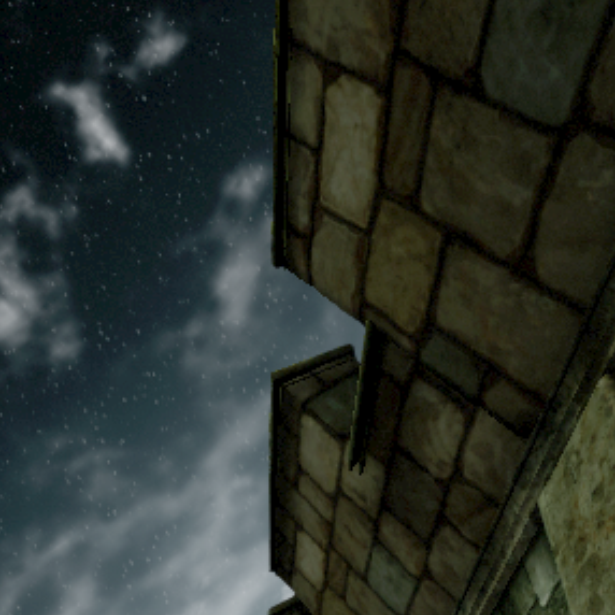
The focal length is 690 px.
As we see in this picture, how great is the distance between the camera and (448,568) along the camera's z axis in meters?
4.01

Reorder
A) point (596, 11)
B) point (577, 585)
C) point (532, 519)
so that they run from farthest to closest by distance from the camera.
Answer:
point (532, 519)
point (577, 585)
point (596, 11)

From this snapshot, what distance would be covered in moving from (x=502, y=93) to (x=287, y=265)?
1.80 m

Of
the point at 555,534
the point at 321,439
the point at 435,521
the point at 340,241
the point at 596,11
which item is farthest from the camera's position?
the point at 321,439

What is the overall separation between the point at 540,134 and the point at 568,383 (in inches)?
37.9

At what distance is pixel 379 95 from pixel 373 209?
0.53 metres

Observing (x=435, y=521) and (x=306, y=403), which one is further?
(x=306, y=403)

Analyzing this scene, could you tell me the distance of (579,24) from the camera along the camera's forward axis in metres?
2.23

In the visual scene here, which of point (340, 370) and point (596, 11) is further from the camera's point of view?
point (340, 370)

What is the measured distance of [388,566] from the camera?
4583 mm

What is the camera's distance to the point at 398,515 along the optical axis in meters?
4.19

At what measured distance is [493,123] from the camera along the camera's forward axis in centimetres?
260

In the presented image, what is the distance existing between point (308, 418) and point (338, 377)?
0.39m

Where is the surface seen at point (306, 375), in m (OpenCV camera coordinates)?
(-0.01, 0.51, 4.83)

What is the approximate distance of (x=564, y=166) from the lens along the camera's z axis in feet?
8.04

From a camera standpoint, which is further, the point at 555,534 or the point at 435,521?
the point at 435,521

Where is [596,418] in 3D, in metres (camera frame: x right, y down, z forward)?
(1.00, 0.40, 2.37)

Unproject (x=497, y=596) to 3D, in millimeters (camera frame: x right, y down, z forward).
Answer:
(962, 1472, 3329)

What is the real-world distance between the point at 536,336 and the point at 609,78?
1.01m

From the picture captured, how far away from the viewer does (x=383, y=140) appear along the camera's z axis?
10.1 ft

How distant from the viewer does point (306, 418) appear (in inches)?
183

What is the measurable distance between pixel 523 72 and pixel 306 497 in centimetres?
359

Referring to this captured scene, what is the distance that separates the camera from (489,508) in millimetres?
3479
